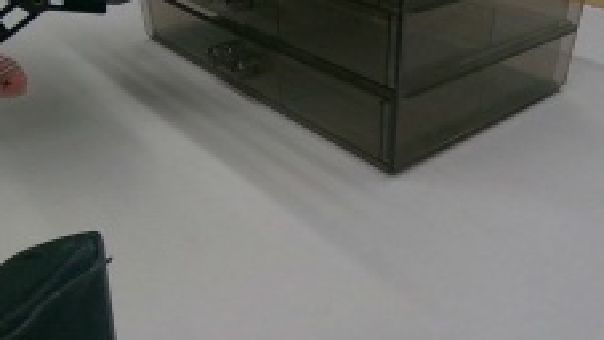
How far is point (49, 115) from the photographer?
308 mm

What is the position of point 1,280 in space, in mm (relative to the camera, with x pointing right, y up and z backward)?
(-37, -14, -74)

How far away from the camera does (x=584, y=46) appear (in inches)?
14.40

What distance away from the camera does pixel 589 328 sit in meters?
0.17

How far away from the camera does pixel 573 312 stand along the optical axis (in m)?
0.18

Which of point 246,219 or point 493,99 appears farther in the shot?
point 493,99

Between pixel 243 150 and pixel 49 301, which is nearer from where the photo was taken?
pixel 49 301

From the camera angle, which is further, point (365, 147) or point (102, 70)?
point (102, 70)

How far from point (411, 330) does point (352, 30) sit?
0.12m

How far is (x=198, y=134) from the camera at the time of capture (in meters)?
0.28

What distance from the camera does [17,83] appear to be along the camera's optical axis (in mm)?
337

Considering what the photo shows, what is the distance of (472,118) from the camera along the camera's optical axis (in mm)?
267

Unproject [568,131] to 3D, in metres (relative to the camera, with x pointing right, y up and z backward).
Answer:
(0.130, 0.019, -0.275)

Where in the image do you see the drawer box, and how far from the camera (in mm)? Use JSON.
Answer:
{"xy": [365, 11], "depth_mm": 224}

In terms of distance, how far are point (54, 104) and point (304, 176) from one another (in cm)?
15.4

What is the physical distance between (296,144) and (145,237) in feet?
0.29

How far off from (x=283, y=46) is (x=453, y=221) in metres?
0.12

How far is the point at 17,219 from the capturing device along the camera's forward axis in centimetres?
23.0
